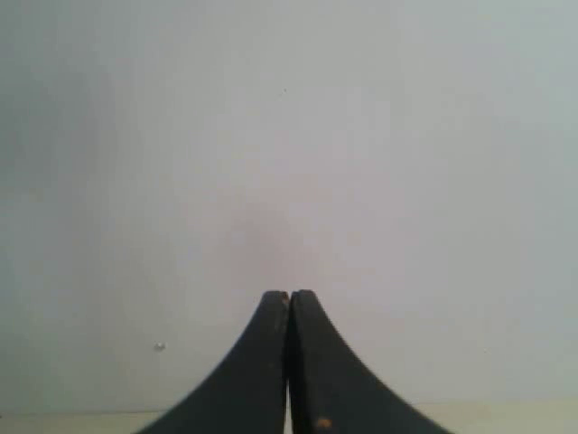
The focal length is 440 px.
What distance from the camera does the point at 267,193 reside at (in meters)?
0.617

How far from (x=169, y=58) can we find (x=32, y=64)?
0.187 m

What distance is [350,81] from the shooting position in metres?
0.570

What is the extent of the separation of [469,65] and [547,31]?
96mm

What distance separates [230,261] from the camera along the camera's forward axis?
649mm

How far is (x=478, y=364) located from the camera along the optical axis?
674mm

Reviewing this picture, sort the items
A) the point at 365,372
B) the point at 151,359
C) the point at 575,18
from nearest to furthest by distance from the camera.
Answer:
1. the point at 365,372
2. the point at 575,18
3. the point at 151,359

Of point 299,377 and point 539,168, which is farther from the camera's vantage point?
point 539,168

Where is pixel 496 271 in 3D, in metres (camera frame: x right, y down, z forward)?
(0.293, 0.102, 0.631)

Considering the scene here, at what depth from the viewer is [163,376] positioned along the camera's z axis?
0.734 metres

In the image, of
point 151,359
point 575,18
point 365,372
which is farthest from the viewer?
point 151,359

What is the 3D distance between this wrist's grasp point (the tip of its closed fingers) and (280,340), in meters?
0.031

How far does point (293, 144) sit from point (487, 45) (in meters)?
0.266

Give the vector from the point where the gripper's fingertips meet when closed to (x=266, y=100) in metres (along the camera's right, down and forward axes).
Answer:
(-0.027, -0.160, 0.461)

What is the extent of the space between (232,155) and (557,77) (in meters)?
0.421

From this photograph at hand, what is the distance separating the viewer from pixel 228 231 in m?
0.636

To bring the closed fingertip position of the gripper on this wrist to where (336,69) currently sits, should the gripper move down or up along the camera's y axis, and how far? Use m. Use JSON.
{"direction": "up", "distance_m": 0.197}

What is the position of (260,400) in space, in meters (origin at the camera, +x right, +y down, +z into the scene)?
(-0.004, 0.031, 0.069)

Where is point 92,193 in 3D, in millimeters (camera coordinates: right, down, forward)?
(-279, -9, 639)

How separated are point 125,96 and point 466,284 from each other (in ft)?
1.774

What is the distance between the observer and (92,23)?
576 millimetres

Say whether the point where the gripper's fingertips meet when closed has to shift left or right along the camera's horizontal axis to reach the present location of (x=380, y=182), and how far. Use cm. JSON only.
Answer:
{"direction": "right", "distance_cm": 12.7}

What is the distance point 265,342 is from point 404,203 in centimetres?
55.0

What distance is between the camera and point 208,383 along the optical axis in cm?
7.3

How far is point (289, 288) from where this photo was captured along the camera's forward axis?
0.659m

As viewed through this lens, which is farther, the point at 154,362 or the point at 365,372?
the point at 154,362
